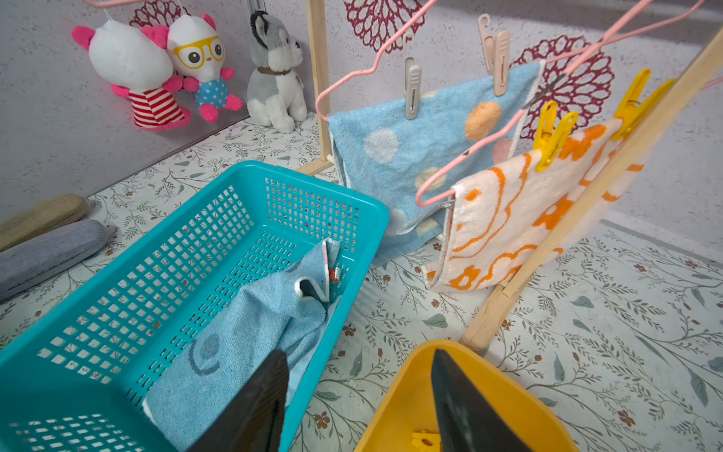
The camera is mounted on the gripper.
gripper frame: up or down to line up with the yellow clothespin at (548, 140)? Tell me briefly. It's up in the gripper's frame.
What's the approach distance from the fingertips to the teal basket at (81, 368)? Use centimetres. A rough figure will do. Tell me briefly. 11 centimeters.
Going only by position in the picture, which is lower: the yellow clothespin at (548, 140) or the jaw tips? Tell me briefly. The jaw tips are lower in the picture.
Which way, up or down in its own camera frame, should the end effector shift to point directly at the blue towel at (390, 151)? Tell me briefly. I'd say up.
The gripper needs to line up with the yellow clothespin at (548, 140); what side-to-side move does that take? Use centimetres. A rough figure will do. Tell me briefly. 16 centimeters right or so.
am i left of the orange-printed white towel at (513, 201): Yes.
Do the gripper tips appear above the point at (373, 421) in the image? Yes.
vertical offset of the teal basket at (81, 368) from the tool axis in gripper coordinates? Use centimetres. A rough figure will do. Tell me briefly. Move 17 centimeters down.
